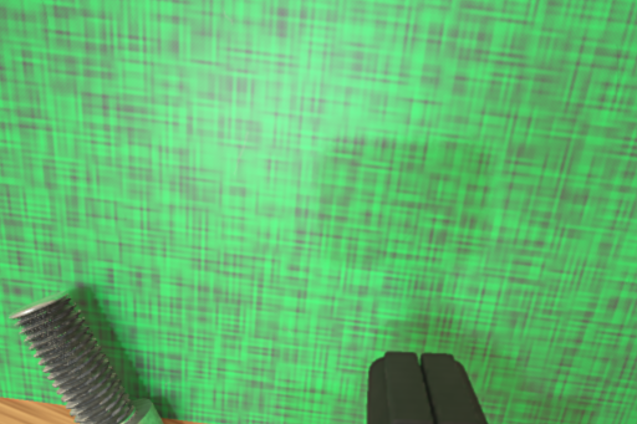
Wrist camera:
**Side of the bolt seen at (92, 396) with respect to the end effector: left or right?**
Looks like left.

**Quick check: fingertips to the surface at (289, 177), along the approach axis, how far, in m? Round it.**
Looks like 0.03 m.

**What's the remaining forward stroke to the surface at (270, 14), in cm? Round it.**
Close to 3 cm.

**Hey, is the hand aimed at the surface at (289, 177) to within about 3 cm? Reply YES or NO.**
NO

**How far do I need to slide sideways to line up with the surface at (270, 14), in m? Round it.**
From here, 0.04 m left.

